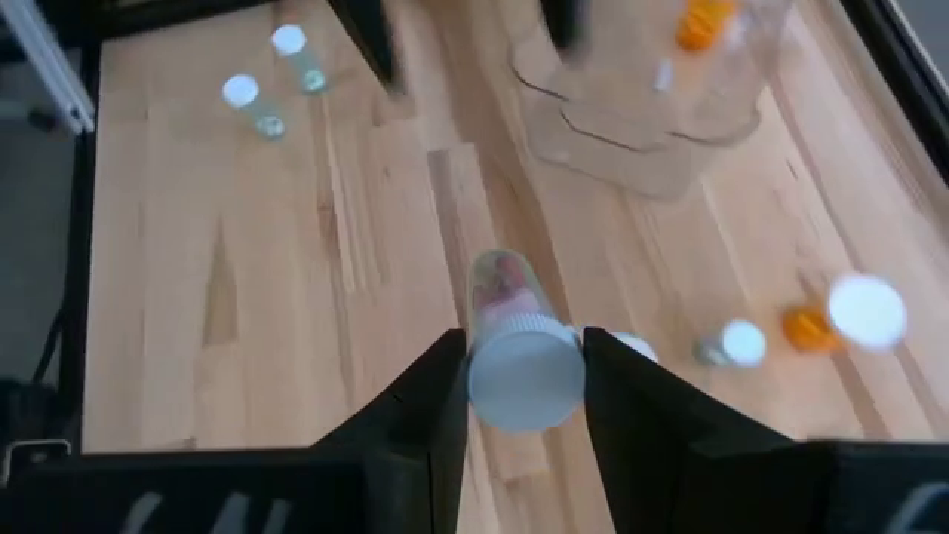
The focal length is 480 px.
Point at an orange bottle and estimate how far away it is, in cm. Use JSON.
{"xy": [700, 34], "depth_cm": 41.9}
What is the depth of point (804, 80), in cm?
41.9
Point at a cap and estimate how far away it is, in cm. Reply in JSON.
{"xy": [528, 368], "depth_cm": 9.8}
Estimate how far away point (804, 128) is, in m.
0.41
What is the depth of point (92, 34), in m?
0.49
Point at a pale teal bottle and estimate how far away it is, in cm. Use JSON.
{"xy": [288, 39], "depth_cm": 40.5}
